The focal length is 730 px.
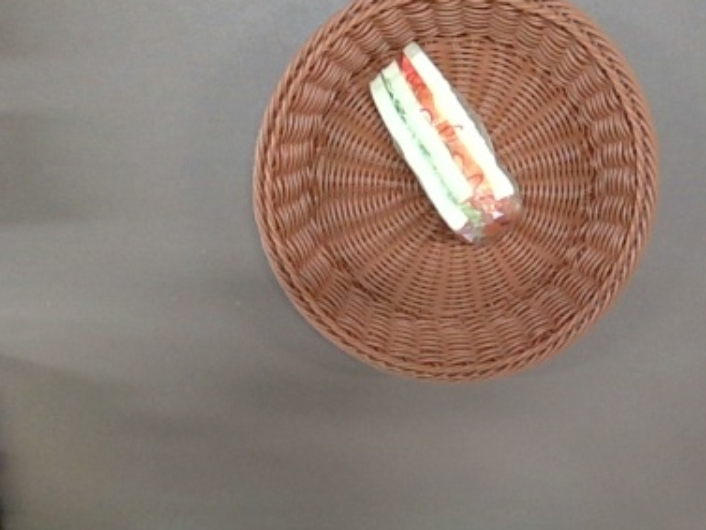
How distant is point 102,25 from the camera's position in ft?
1.893

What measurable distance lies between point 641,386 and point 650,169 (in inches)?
7.99

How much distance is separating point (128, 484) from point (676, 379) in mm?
497

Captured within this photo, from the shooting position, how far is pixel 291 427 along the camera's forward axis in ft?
2.086

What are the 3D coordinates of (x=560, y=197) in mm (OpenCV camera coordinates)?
(165, -53, 569)

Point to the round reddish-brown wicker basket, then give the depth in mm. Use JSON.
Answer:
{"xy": [330, 270], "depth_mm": 583}

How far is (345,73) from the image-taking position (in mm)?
551

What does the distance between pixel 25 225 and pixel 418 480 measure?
1.292 ft

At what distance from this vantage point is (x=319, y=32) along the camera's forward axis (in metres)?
0.514

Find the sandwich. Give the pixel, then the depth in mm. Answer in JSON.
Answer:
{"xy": [442, 147], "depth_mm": 479}

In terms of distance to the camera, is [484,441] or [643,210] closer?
[643,210]

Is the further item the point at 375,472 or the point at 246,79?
the point at 375,472

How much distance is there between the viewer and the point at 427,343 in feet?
1.894

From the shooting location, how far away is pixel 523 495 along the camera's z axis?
63.7 cm

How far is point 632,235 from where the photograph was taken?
0.528 meters

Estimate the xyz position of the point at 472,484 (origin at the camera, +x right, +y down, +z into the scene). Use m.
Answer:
(0.109, 0.199, 0.638)

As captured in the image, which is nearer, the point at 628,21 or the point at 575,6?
the point at 575,6

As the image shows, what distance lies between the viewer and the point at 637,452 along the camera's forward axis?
62.3 centimetres

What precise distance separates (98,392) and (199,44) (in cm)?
30.2
